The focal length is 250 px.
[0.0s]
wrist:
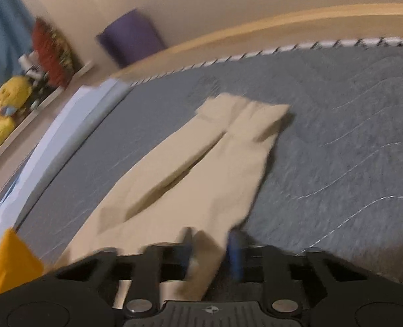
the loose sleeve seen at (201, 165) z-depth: 22.4 centimeters
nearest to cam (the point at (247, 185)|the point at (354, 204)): The point at (354, 204)
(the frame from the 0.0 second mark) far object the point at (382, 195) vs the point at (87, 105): The point at (87, 105)
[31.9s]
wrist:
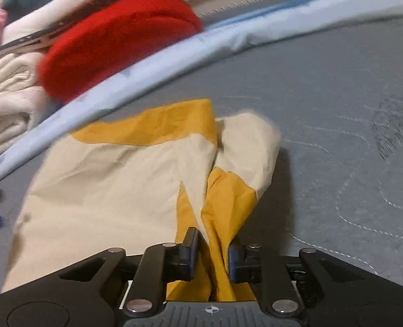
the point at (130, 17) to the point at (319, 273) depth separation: 54.6 centimeters
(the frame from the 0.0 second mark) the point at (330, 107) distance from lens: 20.4 centimeters
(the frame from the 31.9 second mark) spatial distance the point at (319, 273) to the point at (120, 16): 76.7 centimeters
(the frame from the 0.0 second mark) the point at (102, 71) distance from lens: 120.2 centimeters
